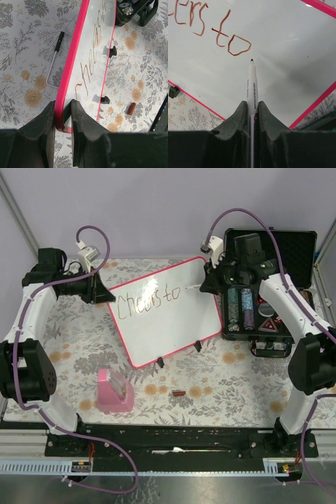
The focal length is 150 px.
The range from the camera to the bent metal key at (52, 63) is 367 mm.
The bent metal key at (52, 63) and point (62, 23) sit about 117 mm from each other.
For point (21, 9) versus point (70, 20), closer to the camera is point (21, 9).
